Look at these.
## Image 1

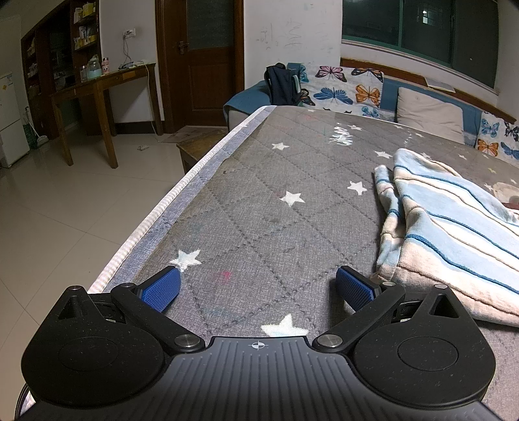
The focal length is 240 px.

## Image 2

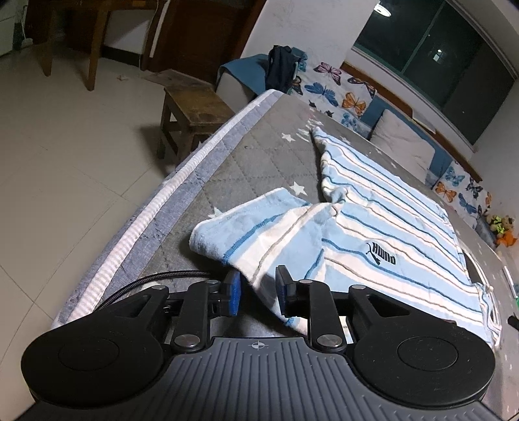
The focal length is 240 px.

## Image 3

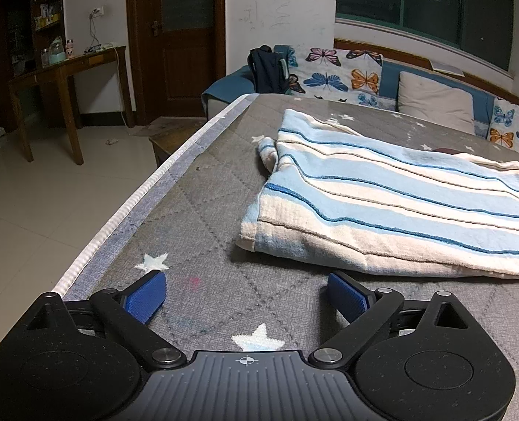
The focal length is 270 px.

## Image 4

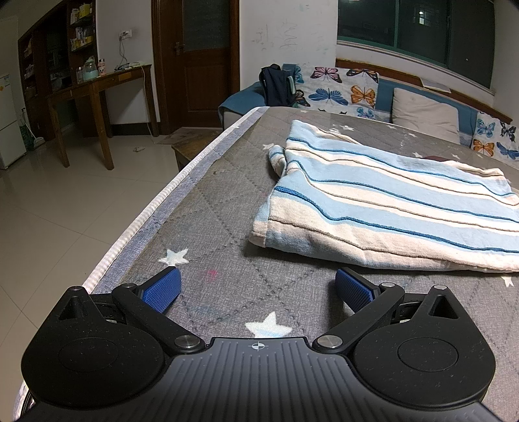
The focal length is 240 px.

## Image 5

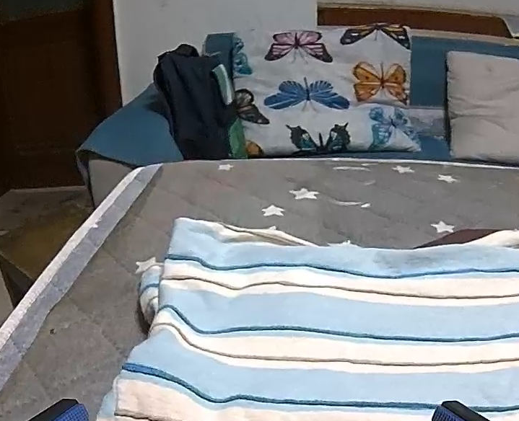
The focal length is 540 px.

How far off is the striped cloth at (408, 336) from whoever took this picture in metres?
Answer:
Approx. 0.31 m
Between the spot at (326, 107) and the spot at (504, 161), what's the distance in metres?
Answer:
Approx. 0.63 m
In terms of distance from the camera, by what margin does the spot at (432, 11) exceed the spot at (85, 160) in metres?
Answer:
Approx. 0.72 m
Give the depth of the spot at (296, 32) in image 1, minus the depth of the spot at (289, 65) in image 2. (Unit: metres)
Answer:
0.37 m
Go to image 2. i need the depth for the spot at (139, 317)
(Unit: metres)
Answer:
Approx. 0.07 m
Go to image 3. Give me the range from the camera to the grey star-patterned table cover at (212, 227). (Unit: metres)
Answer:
Approx. 0.21 m
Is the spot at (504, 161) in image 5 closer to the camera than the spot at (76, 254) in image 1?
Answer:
No
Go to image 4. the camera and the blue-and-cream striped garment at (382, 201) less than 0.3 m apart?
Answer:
Yes
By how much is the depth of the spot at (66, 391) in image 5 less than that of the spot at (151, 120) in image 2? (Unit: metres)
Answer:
1.15 m
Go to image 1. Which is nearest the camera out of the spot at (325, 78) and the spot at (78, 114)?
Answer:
The spot at (325, 78)
